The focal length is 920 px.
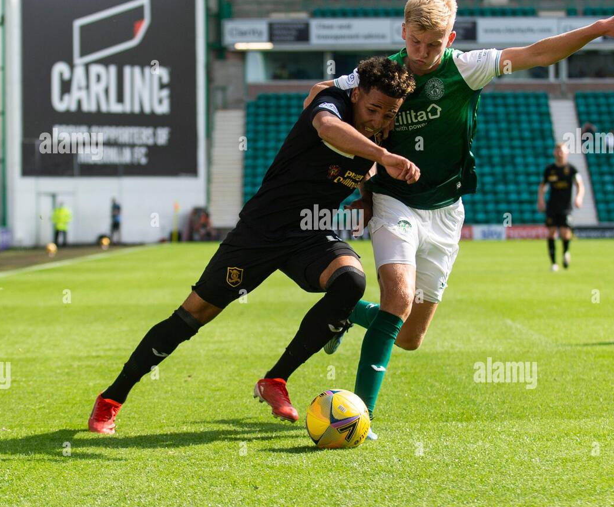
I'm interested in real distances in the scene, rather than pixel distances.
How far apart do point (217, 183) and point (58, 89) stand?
6896mm

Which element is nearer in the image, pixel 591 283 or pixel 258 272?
pixel 258 272

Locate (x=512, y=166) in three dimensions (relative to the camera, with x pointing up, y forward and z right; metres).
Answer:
(3.32, 34.91, 7.82)

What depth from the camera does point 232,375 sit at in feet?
21.7

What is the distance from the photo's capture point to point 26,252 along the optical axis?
28.5 metres

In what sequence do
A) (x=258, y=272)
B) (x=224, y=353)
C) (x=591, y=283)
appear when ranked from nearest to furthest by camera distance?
(x=258, y=272) → (x=224, y=353) → (x=591, y=283)

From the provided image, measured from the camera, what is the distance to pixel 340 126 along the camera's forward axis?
446 centimetres

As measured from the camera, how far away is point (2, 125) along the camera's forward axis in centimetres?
3502

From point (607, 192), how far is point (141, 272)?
71.4ft

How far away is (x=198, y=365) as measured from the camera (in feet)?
23.4

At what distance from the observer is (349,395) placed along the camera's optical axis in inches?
176

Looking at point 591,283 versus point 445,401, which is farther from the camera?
point 591,283

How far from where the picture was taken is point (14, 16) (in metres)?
32.1

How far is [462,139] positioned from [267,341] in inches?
144

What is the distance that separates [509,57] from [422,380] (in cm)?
231

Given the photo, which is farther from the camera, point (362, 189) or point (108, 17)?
point (108, 17)

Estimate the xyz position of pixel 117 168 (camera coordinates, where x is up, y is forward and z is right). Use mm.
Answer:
(3058, 33211, -6806)

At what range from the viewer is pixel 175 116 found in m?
33.6

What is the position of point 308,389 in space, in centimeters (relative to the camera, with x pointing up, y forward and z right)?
(-89, 602, 1)

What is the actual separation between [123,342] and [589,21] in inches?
1251

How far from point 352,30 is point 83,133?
36.5 ft

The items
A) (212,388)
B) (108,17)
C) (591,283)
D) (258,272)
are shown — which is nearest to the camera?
(258,272)

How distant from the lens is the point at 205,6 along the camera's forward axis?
3660 centimetres
